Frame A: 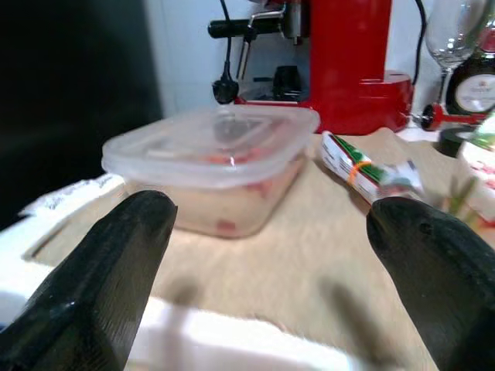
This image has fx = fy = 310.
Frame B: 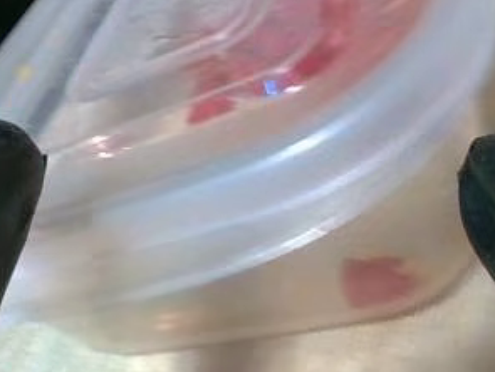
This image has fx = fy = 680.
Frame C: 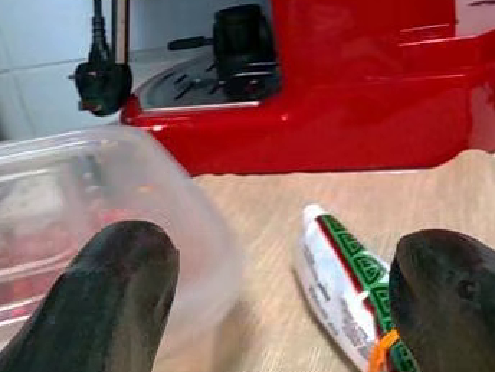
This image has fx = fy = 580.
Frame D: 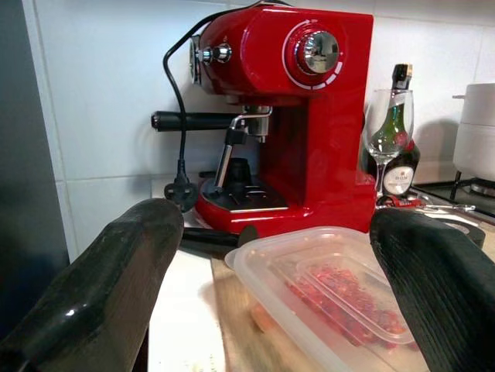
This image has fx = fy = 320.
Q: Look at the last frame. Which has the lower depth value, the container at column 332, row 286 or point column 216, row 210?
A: the container at column 332, row 286
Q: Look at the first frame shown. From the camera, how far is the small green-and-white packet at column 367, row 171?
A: 24.7 cm
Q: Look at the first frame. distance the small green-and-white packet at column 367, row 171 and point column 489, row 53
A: 36.3 cm
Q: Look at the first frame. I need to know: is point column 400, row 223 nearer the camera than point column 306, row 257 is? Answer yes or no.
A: yes
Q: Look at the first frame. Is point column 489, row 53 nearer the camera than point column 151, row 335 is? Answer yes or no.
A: no
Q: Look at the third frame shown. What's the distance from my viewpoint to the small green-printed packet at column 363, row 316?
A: 18.0 cm
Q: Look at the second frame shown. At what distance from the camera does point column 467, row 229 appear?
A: 10.2 cm
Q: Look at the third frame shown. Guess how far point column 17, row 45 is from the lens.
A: 61.0 cm
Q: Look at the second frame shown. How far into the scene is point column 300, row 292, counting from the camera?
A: 15.0 cm
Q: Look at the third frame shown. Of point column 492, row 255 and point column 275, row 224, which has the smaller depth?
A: point column 492, row 255
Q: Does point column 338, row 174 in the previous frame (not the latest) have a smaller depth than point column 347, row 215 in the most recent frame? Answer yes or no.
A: yes
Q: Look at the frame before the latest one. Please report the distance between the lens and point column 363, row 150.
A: 34.5 cm
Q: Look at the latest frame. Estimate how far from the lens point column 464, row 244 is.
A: 6.8 cm
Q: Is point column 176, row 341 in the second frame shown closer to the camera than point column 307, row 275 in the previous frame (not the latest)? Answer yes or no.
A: yes
